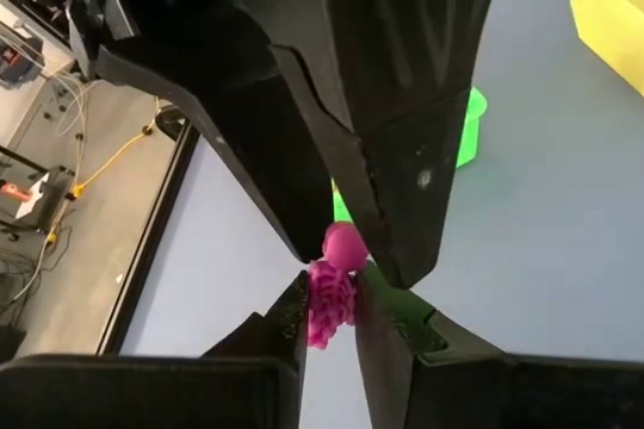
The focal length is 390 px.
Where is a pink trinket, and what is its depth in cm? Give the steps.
Position in the image: (329, 292)
Edges: (319, 349), (347, 222)
Span in the image = √((347 − 319)² + (349 − 222)²) = 130 px
True span ≈ 3.5 cm
Depth = focal length × true span ÷ span in the image = 390 × 3.5 ÷ 130 = 10.5 cm
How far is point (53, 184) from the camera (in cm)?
332.3
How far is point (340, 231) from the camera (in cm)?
9.9
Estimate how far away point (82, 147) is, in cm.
343.1
